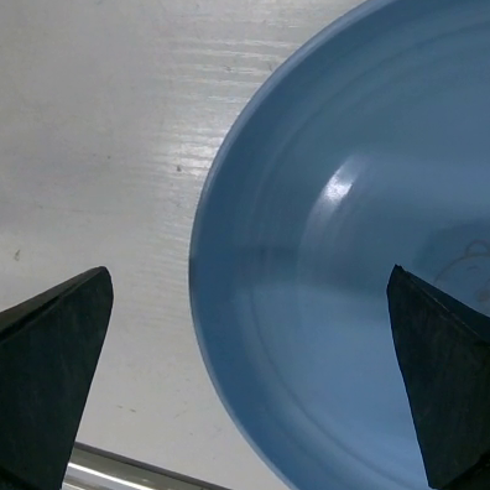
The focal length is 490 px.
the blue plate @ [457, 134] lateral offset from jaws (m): right: 0.061
